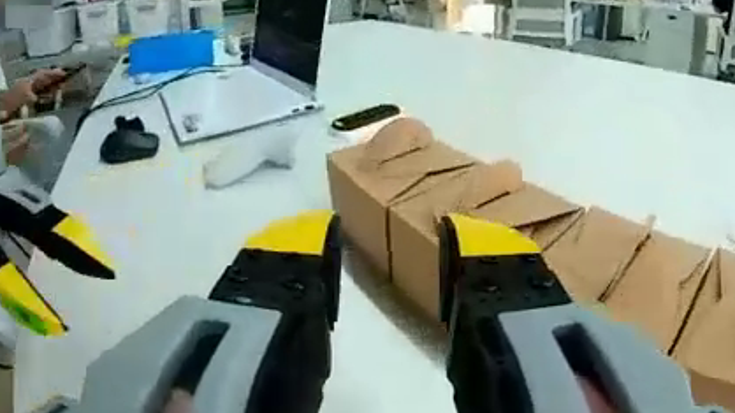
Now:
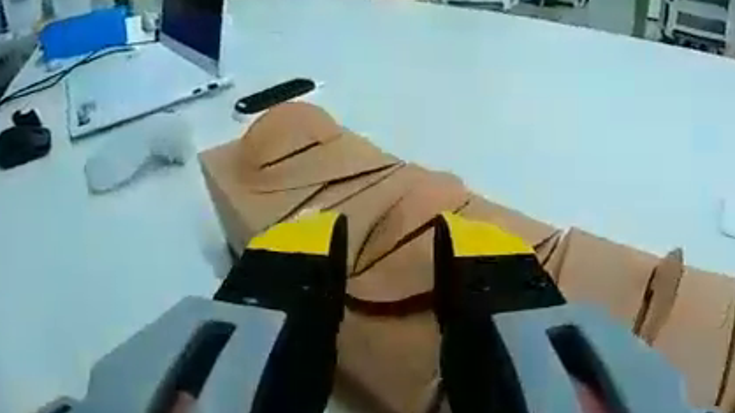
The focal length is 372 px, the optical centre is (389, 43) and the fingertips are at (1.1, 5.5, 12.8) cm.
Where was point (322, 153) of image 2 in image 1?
[425, 156]
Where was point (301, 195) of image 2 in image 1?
[406, 185]
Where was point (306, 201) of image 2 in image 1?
[406, 190]
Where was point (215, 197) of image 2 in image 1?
[336, 191]
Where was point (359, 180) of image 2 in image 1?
[450, 172]
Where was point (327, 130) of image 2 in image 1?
[427, 140]
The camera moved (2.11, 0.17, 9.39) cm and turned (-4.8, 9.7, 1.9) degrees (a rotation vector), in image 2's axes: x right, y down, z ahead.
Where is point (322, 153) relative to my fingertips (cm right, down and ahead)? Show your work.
Match in image 1: (425, 156)
Lens distortion: too large to triangulate
Depth ~ 21.1 cm
Right of the camera ~ -3.9 cm
Down from the camera ~ 6.5 cm
Offset = (right, down, depth) - fingertips = (-3.9, 6.5, 21.1) - (1.1, 5.5, 12.8) = (-5.0, 1.0, 8.3) cm
Between the fingers? no
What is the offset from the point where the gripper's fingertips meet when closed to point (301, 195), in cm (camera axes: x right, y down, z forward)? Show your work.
Match in image 1: (406, 185)
Lens distortion: too large to triangulate
Depth ~ 17.6 cm
Right of the camera ~ -4.5 cm
Down from the camera ~ 7.8 cm
Offset = (right, down, depth) - fingertips = (-4.5, 7.8, 17.6) - (1.1, 5.5, 12.8) = (-5.6, 2.3, 4.8) cm
Between the fingers? no
